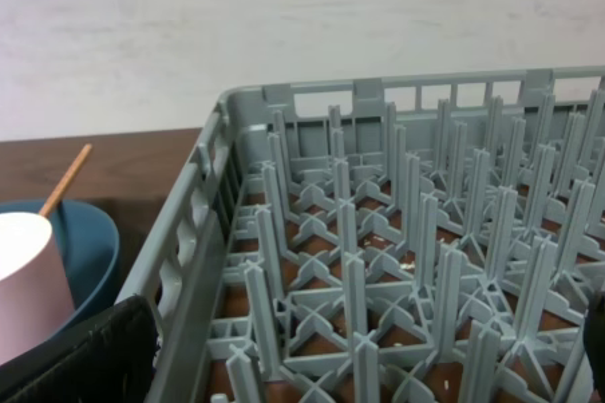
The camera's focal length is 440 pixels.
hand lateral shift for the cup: 7.5 inches to the left
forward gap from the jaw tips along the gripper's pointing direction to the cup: 4.2 inches
